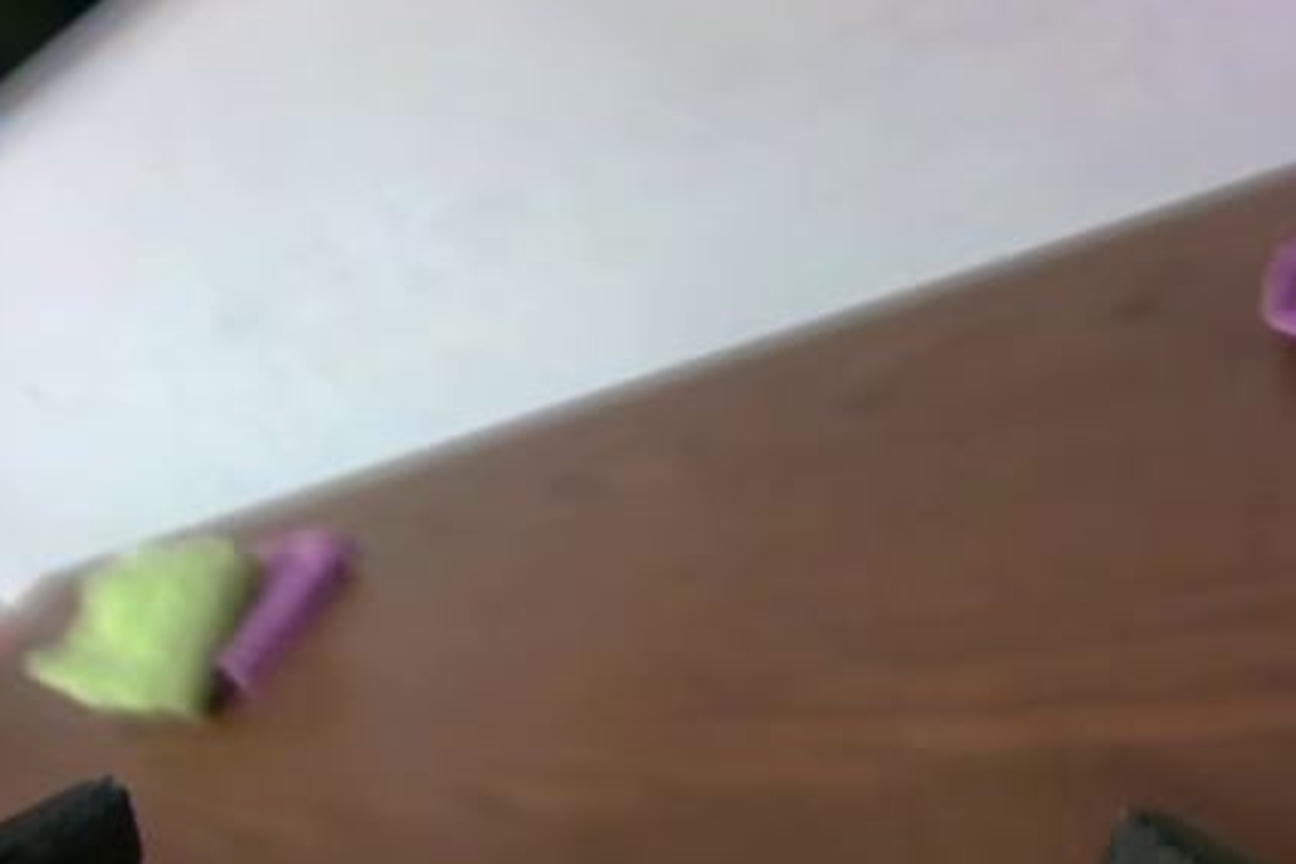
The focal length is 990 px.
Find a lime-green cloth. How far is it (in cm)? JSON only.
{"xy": [126, 664], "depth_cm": 61.9}
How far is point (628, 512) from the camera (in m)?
0.559
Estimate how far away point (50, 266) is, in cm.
83.0
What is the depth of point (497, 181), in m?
0.661
